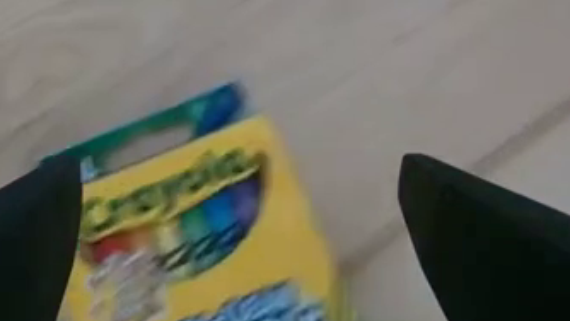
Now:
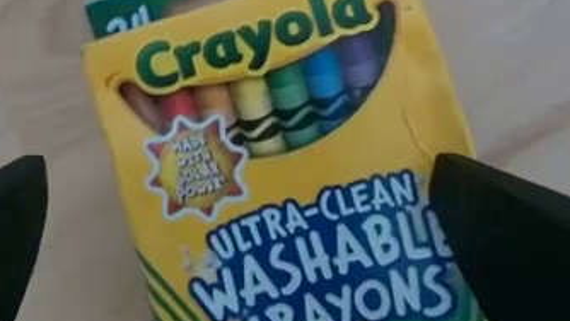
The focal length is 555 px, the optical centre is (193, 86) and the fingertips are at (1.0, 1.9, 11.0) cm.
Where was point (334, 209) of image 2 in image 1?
[232, 318]
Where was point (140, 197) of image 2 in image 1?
out of view
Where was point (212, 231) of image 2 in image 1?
out of view
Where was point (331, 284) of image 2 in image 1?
out of view
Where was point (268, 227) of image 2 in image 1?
out of view
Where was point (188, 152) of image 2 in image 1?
[119, 284]
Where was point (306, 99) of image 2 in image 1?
[206, 233]
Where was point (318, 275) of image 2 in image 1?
out of view
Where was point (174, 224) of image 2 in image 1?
out of view
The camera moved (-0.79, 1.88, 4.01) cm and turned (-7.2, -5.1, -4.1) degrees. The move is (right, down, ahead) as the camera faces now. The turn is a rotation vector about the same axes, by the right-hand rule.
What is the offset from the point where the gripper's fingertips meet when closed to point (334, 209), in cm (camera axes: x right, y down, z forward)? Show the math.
Match in image 1: (232, 318)
Lens distortion: small
With the camera's turn undone = (232, 318) rotated by (7.2, 5.1, 4.1) degrees = (266, 245)
Disparity in x = 266 - 334 = -68 px
Pixels from centre = 266 - 193 = 73 px
Depth = (focal length * move right - pixels from centre * move ahead) / disparity = (555 * (-0.79) - 73 * 4.01) / (-68) = (-438.45 - 292.73) / (-68) = -731.18 / (-68) = 10.8 cm
Right of the camera = (x - centre x) * depth / focal length = (334 - 193) * 10.8 / 555 = 2.7 cm
Down from the camera = (y - centre y) * depth / focal length = (209 - 86) * 10.8 / 555 = 2.4 cm
From the fingertips = (right, down, depth) - fingertips = (2.7, 2.4, 10.8) - (1.0, 1.9, 11.0) = (1.7, 0.5, -0.2) cm
Between the fingers? yes
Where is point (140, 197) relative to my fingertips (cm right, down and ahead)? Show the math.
Match in image 1: out of view, so can't triangulate
Depth by eye ~ 11.3 cm
Right of the camera = (x - centre x) * depth / focal length = (140 - 193) * 11.3 / 555 = -1.1 cm
Down from the camera = (y - centre y) * depth / focal length = (197 - 86) * 11.3 / 555 = 2.3 cm
From the fingertips = (right, down, depth) - fingertips = (-1.1, 2.3, 11.3) - (1.0, 1.9, 11.0) = (-2.1, 0.4, 0.3) cm
Between the fingers? maybe
